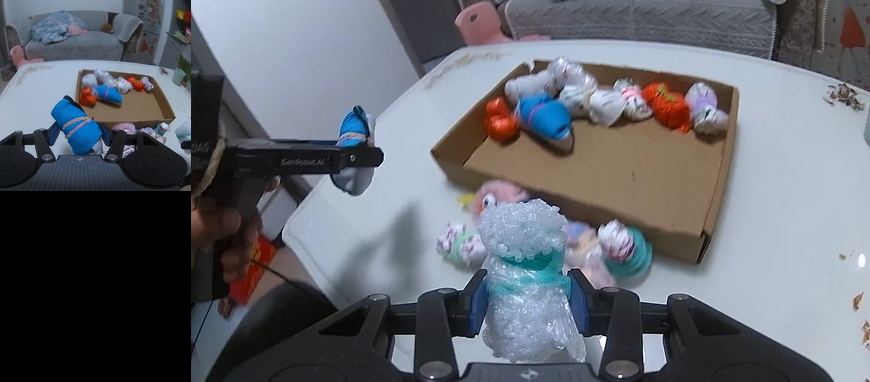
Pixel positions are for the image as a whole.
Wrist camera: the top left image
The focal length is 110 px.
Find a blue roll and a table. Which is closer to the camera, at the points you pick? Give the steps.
Blue roll: at (76, 124), depth ≈ 12.6 cm
Table: at (29, 102), depth ≈ 36.0 cm
Depths: 12.6 < 36.0
Answer: blue roll
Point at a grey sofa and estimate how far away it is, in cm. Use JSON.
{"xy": [75, 42], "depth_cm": 106.8}
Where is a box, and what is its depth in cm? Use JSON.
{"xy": [154, 122], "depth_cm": 25.4}
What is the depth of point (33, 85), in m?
0.428
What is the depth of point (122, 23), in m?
0.977
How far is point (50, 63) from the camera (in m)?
0.555
